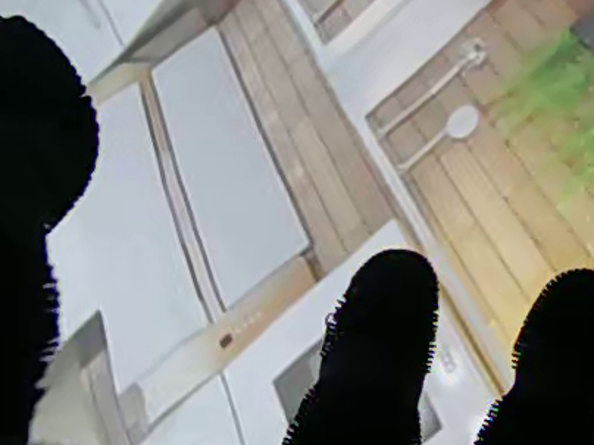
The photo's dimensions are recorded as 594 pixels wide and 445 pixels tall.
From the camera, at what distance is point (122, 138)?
991 mm

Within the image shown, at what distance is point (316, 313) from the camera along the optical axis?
697 mm

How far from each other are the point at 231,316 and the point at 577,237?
33.9 cm

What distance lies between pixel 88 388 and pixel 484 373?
0.454 metres

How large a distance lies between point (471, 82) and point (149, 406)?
16.63 inches

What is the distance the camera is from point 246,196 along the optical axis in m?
0.808

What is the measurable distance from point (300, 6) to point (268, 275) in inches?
11.51

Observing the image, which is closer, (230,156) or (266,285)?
(266,285)

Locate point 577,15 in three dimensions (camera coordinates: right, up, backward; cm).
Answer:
(22.5, 16.7, -61.1)

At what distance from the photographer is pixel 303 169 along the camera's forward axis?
765 mm

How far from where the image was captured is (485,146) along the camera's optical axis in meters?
0.630

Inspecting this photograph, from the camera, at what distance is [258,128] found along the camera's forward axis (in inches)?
32.79

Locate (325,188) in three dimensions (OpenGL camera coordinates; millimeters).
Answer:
(28, 31, -737)

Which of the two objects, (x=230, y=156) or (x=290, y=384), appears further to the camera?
(x=230, y=156)

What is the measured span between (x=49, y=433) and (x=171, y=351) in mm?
180

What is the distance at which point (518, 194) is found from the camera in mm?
596

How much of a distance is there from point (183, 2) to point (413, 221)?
494mm

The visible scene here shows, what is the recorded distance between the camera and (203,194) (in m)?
0.857

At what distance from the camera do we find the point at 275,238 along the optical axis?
2.500ft

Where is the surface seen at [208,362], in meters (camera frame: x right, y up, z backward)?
(-0.073, -0.123, -0.770)
